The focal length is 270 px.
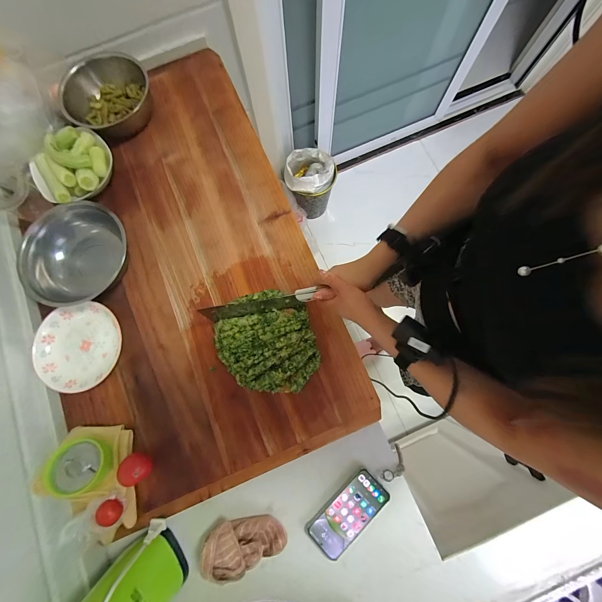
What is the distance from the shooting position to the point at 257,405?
21.60 inches

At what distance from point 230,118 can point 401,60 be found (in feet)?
2.981

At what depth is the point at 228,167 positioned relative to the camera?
63.6 cm

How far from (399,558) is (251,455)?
1.084 ft

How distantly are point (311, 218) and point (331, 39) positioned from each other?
70.1cm

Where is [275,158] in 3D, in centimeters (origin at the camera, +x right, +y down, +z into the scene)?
(-12.6, -69.4, 129.7)

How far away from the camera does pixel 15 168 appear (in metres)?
0.575

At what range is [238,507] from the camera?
519 millimetres

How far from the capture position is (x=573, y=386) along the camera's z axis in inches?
12.46

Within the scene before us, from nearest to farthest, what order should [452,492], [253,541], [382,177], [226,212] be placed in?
[253,541], [226,212], [452,492], [382,177]

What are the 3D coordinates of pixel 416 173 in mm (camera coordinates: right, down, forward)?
(625, -690, 1447)

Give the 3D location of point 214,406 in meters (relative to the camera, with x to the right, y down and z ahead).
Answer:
(-0.177, 0.216, 0.544)

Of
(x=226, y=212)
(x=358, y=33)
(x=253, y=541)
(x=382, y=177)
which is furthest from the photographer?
(x=382, y=177)

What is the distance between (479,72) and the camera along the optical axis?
1.652 meters

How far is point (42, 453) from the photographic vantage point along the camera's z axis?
475mm

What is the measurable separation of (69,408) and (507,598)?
88.6 cm

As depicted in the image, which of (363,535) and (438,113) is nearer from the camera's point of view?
(363,535)

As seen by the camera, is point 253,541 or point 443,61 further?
point 443,61

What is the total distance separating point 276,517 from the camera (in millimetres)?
516

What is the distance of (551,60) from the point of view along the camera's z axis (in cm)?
135.2

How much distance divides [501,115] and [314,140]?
1136 millimetres

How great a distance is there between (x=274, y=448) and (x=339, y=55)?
130.1 cm

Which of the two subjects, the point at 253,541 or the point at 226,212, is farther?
the point at 226,212
